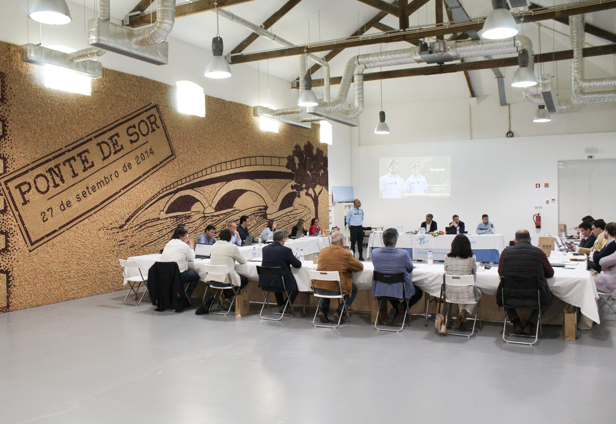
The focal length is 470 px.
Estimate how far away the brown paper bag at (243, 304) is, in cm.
564.8
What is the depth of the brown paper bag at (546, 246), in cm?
760.5
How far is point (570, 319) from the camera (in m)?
4.45
